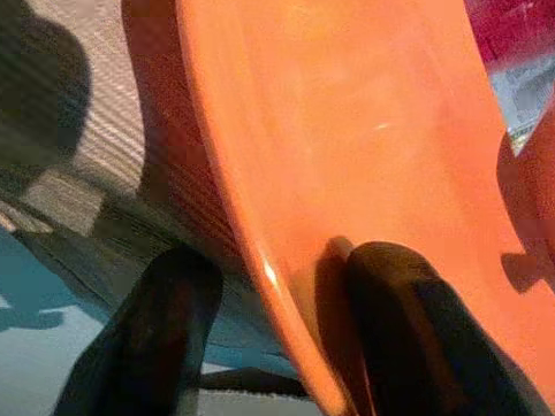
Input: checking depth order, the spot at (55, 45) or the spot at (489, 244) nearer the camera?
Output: the spot at (55, 45)
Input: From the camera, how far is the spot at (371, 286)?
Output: 8.5 cm
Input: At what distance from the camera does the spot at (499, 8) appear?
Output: 37.4 cm
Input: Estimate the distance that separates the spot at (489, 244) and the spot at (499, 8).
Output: 25.8 cm
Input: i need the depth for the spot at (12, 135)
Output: 7.4 cm
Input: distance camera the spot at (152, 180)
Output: 8.7 cm
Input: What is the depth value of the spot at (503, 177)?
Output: 22.2 cm
